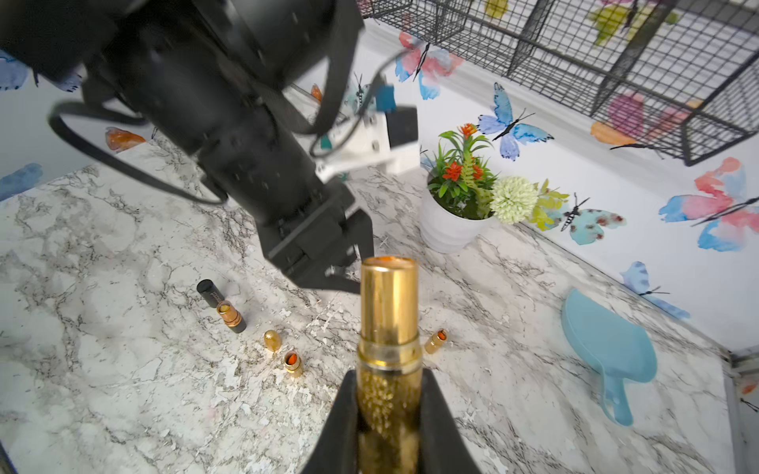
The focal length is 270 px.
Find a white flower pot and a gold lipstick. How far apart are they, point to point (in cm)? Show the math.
White flower pot: at (449, 231), depth ≈ 42.6 cm
Gold lipstick: at (388, 367), depth ≈ 7.1 cm
Gap in the image plane ≈ 11.4 cm
Depth gap = 42.6 − 7.1 = 35.5 cm
Straight-line distance = √(gap in the image plane² + depth gap²) = √(11.4² + 35.5²) = 37.3 cm
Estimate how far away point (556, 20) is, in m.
0.38
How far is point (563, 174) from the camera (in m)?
0.51
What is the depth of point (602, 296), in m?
0.50
